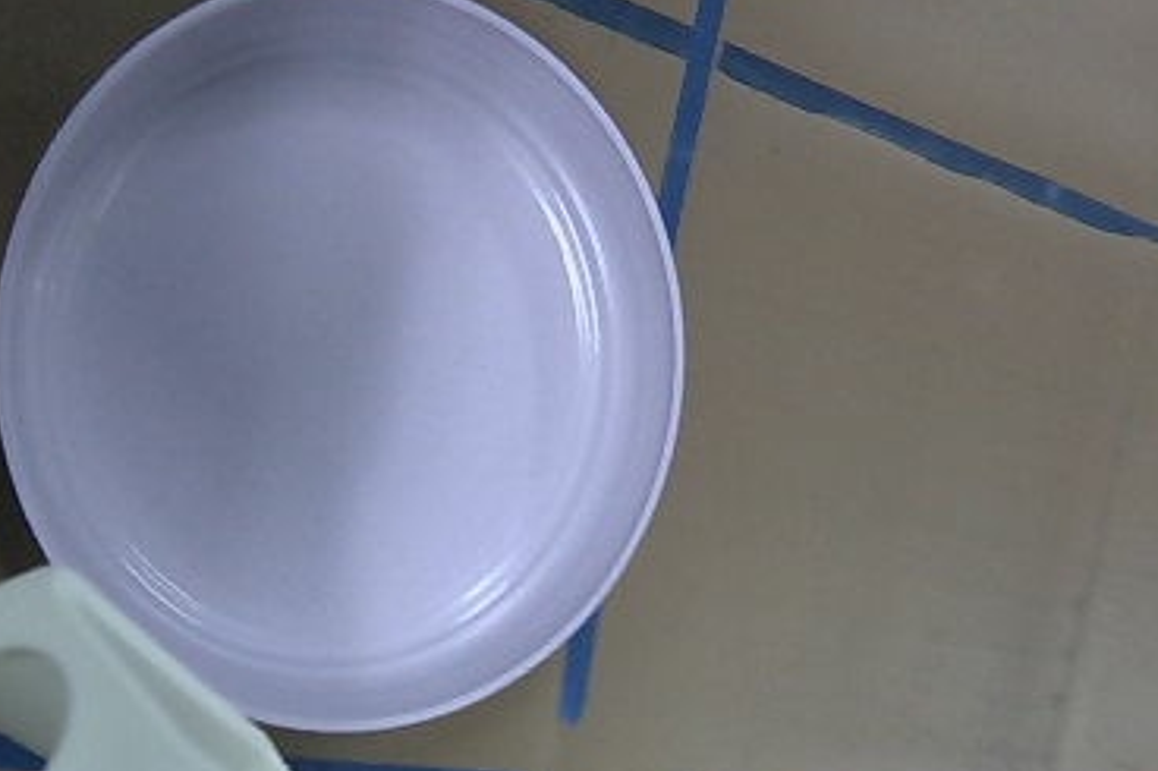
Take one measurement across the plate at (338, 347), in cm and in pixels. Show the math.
Physical size: about 19.7 cm
Opposite edges: (66, 120), (624, 561)
Apparent size = sqrt((624 - 66)^2 + (561 - 120)^2) = 711 px
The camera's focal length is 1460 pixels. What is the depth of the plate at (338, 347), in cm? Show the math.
Depth = focal length * physical size / apparent size = 1460 * 19.7 / 711 = 40.5 cm
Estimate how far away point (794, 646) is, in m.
0.51
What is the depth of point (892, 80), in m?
0.49
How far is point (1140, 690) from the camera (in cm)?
61.2
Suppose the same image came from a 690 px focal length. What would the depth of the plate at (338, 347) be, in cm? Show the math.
Depth = focal length * physical size / apparent size = 690 * 19.7 / 711 = 19.1 cm
